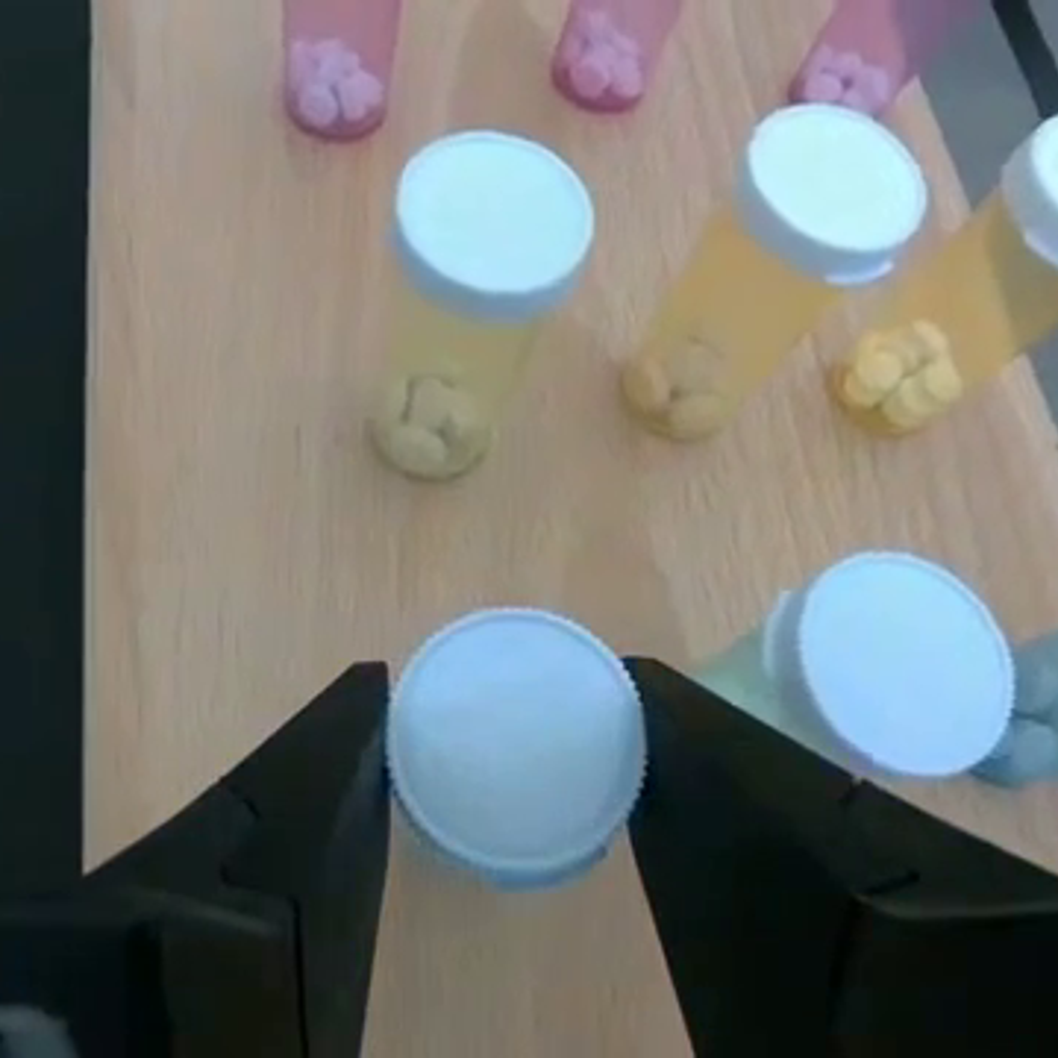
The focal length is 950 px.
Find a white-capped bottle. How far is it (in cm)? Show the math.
Position in the image: (518, 745)
Edge pixels: (515, 609), (515, 886)
Apparent span = 886 - 609 = 277 px
True span ≈ 2.8 cm
Distance from the camera = focal length * true span / apparent span = 950 * 2.8 / 277 = 9.6 cm
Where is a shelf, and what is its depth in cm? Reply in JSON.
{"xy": [233, 530], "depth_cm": 16.9}
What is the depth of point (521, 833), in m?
0.09
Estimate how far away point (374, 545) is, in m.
0.17
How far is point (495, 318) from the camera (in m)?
0.13
